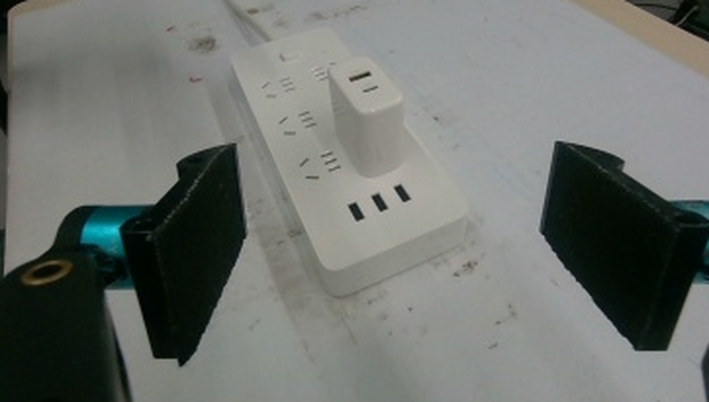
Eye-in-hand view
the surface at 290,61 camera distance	32 cm
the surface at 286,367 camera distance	21 cm
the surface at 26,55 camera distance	41 cm
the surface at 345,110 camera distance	23 cm
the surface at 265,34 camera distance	40 cm
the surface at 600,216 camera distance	9 cm
